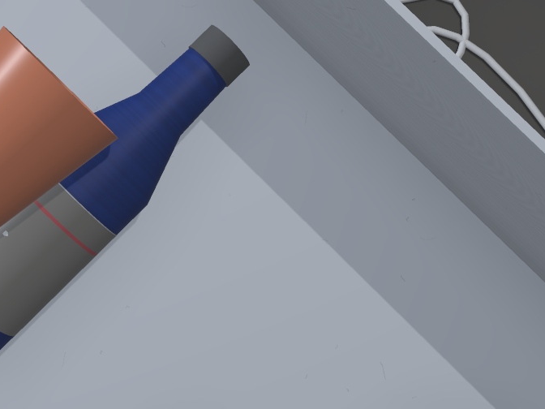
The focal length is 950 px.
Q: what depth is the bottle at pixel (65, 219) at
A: about 0.482 m
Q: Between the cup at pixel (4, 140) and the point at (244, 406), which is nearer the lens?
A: the cup at pixel (4, 140)
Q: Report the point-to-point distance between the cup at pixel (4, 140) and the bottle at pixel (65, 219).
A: about 0.068 m
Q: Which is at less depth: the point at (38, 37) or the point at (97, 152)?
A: the point at (97, 152)
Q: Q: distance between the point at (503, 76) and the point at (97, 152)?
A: about 0.241 m
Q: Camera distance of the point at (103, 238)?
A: about 0.499 m
